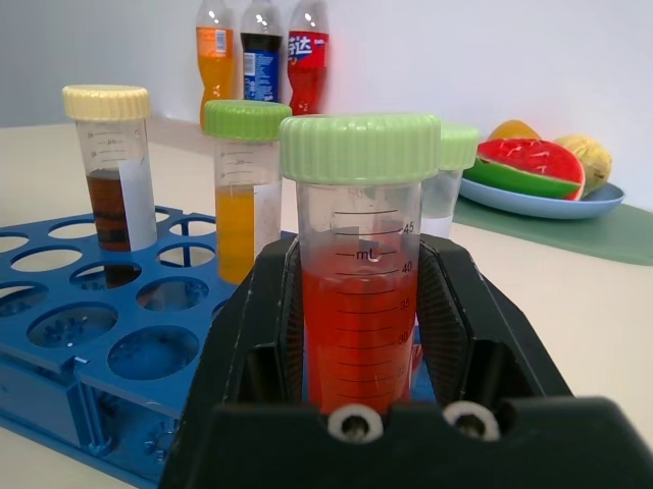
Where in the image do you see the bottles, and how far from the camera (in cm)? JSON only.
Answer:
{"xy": [262, 56], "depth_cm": 64.6}

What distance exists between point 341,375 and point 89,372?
0.263 ft

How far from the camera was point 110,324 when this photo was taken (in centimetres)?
15.4

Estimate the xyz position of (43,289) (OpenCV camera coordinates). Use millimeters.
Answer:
(-116, 19, 166)

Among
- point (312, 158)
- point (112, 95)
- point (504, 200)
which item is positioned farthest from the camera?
point (504, 200)

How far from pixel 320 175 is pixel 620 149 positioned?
1.835 ft

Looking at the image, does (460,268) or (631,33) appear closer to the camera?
(460,268)

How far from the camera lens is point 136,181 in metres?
0.188

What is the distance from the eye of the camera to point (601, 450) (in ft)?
0.164

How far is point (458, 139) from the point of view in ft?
0.410

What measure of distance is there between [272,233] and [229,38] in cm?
62.3

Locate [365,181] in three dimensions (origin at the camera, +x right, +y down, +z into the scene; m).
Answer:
(0.008, -0.012, 0.075)

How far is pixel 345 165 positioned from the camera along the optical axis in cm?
7.5

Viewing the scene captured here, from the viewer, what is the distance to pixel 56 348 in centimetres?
12.9

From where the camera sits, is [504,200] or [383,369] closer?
[383,369]

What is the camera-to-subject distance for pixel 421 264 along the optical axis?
0.094 m

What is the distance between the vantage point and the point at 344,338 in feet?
0.300

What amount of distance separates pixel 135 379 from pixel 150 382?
0.049ft

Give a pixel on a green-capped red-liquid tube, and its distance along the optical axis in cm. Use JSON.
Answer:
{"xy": [359, 295], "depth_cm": 8.6}
